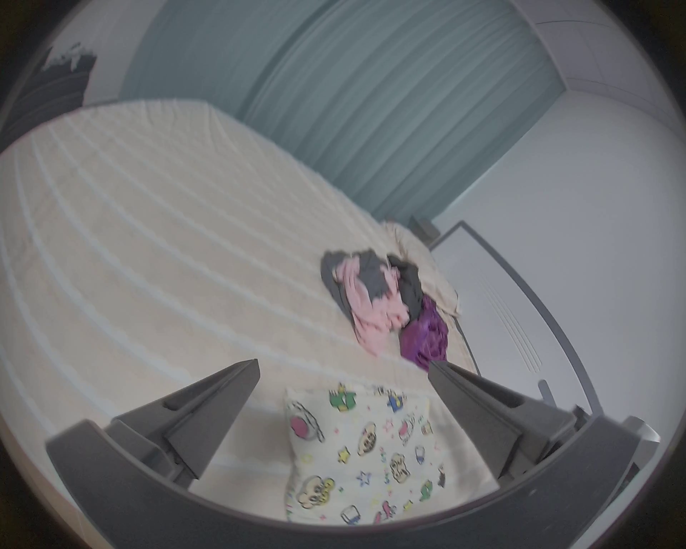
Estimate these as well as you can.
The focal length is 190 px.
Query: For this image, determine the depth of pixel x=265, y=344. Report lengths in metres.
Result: Estimated at 0.256 metres.
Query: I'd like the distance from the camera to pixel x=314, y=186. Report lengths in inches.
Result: The camera is 33.6 inches from pixel x=314, y=186.
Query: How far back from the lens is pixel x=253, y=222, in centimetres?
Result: It's about 40.6 centimetres away.
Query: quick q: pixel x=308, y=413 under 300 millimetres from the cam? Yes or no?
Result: yes
